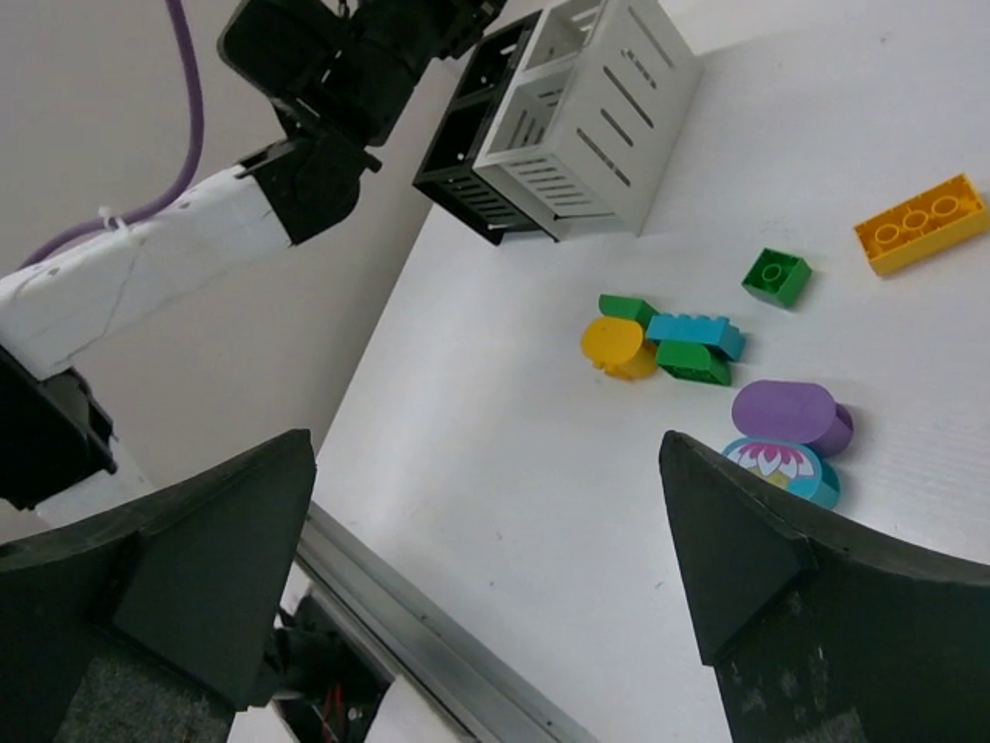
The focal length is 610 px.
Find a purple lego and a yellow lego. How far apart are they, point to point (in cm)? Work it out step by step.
Purple lego: pixel (789, 410), depth ≈ 36.3 cm
Yellow lego: pixel (944, 215), depth ≈ 35.2 cm
Gap in the image plane ≈ 14.4 cm
Depth gap = 36.3 - 35.2 = 1.1 cm
Straight-line distance = √(gap in the image plane² + depth gap²) = √(14.4² + 1.1²) = 14.4 cm
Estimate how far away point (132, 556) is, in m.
0.078
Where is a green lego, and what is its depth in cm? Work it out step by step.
Pixel: (778, 277)
Opposite edges: (755, 262), (800, 291)
Apparent size = √((800 - 755)² + (291 - 262)²) = 54 px
Real size ≈ 3.7 cm
Depth = focal length × real size / apparent size = 610 × 3.7 / 54 = 41.8 cm
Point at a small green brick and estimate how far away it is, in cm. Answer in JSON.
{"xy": [613, 305], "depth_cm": 50.3}
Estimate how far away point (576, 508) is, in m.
0.487
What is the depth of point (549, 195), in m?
0.575
